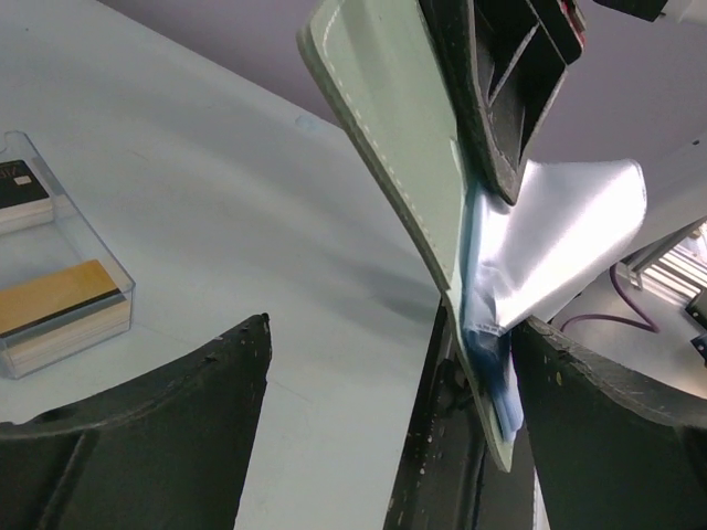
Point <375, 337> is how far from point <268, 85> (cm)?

48.5

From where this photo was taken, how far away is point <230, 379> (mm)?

116

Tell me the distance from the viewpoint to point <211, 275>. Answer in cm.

49.1

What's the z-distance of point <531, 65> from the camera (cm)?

18.6

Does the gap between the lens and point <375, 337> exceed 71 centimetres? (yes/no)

no

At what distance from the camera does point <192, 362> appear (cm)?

10.6

